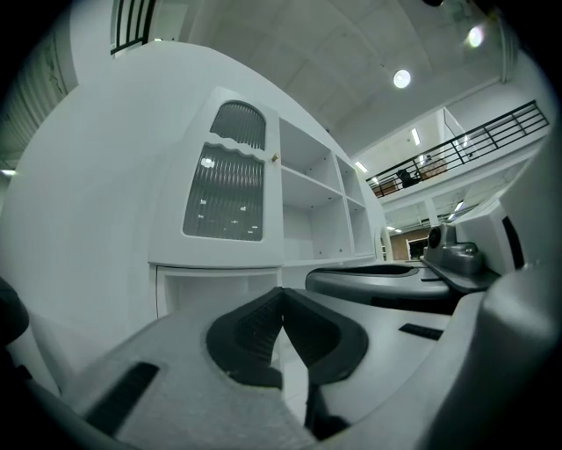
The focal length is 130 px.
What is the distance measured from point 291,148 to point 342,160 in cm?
36.2

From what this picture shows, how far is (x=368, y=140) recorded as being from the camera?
404.8 centimetres

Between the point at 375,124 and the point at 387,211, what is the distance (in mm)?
3356

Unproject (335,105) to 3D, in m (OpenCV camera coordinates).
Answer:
(2.138, -4.597, 3.995)

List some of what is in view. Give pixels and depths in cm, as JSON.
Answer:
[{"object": "door", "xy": [226, 197], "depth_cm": 30.2}]

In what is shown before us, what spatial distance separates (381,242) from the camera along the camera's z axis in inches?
65.38

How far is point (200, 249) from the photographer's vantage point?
23.6cm

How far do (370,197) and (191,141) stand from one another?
2123 millimetres

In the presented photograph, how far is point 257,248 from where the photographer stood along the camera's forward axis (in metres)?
0.30

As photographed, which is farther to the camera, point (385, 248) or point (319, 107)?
point (319, 107)

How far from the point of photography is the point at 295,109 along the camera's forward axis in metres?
1.20

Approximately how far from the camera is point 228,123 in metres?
0.35

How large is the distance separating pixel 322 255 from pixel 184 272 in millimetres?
639

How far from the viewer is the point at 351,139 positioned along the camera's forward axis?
456.1 centimetres

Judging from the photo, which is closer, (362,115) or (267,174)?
(267,174)

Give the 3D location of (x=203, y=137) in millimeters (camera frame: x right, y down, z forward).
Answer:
(-208, -227, 288)

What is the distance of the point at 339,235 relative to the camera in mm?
630

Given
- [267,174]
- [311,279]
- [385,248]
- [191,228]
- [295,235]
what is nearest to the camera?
[311,279]
